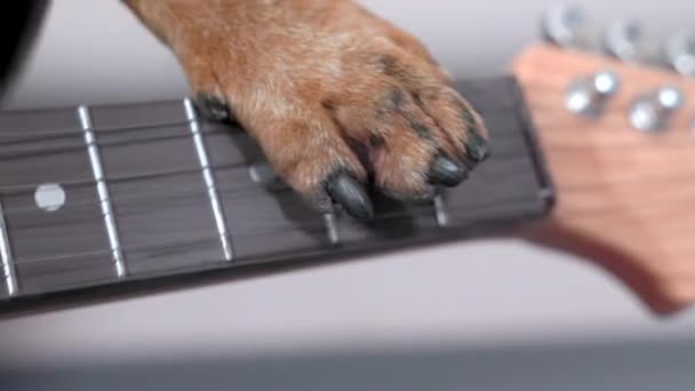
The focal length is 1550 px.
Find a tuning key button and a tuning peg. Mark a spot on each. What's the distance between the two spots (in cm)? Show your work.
Tuning key button: at (570, 28), depth ≈ 50.0 cm
Tuning peg: at (655, 109), depth ≈ 48.7 cm
Difference in the image plane ≈ 3.7 cm
Depth difference = 50.0 − 48.7 = 1.3 cm
Straight-line distance = √(difference in the image plane² + depth difference²) = √(3.7² + 1.3²) = 3.9 cm
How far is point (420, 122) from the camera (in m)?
0.399
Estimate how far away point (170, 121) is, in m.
0.412
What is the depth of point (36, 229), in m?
0.388
